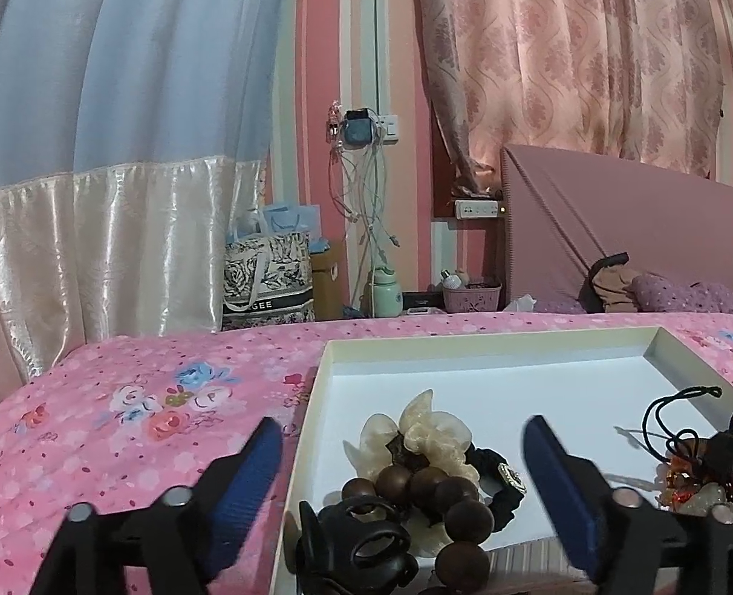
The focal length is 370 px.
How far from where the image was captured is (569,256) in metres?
1.119

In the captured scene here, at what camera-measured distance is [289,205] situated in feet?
3.960

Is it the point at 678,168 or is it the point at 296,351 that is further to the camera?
the point at 678,168

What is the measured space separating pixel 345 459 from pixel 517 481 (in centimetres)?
10.7

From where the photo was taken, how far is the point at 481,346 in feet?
0.999

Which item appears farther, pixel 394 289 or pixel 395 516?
pixel 394 289

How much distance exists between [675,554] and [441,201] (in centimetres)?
124.8

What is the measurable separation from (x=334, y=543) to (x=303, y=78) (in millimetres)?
1293

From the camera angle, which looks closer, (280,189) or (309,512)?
(309,512)

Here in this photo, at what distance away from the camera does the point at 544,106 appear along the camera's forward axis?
108.2 centimetres

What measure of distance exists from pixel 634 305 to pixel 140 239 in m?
1.277

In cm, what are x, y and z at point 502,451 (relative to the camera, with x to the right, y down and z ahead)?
(8.7, 9.9, 21.6)

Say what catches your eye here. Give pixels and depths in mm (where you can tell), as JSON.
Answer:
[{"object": "black scrunchie", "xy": [494, 482], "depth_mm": 176}, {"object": "bead bracelet", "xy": [450, 536]}, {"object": "cream scrunchie", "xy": [418, 439], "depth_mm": 171}, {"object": "tray", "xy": [479, 344], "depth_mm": 305}, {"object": "striped strip", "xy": [528, 563], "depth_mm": 95}]

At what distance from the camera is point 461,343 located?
30.5 cm

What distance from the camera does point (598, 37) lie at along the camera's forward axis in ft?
3.021

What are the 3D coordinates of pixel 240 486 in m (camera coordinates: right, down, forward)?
(-0.032, 0.045, 0.079)

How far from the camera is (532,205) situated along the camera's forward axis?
1.101 meters

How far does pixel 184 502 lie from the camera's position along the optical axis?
0.066 metres
